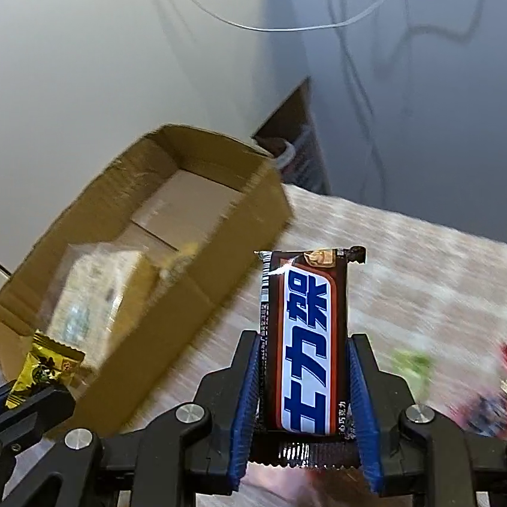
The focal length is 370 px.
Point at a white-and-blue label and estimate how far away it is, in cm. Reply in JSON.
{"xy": [308, 395], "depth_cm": 10.3}
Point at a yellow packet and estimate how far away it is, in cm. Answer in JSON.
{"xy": [51, 362], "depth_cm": 13.6}
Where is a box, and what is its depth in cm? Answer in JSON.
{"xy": [252, 216], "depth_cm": 25.1}
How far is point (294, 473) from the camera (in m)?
0.186
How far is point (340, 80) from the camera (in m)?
0.671
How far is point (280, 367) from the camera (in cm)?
10.7
